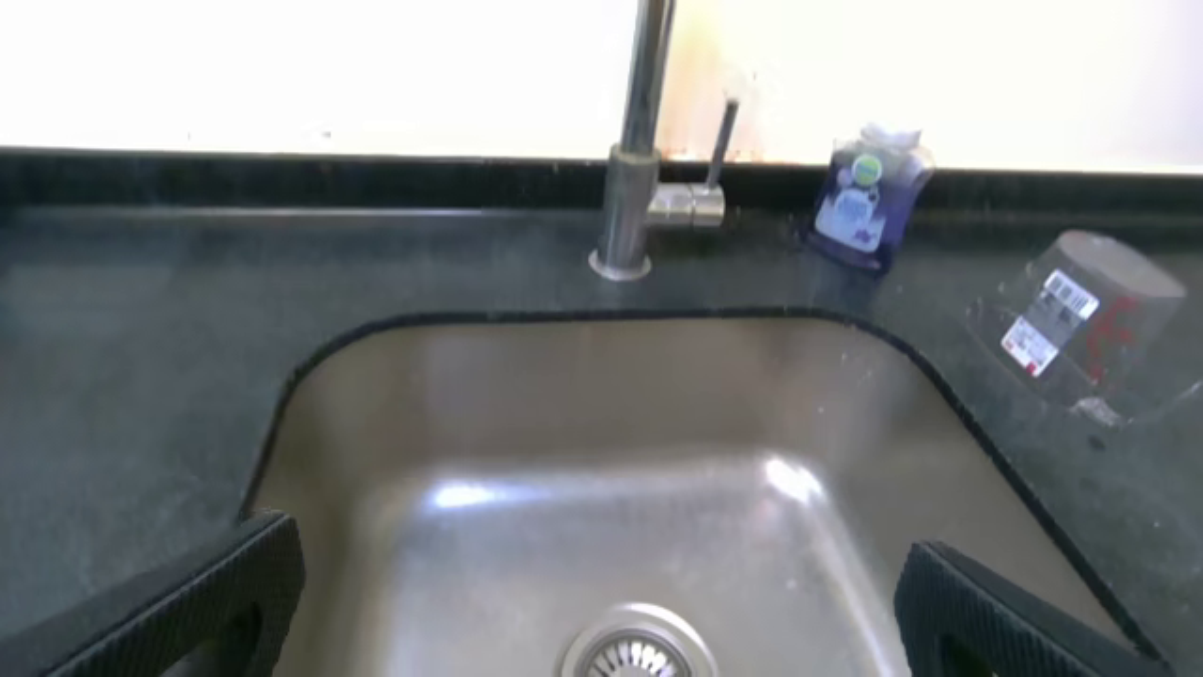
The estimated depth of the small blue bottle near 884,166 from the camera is 49.2cm.
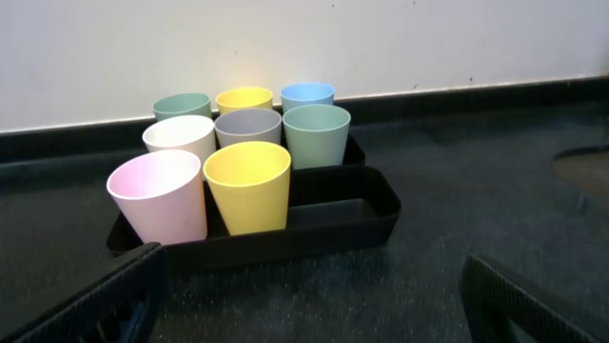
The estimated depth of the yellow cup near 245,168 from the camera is 29.6cm.
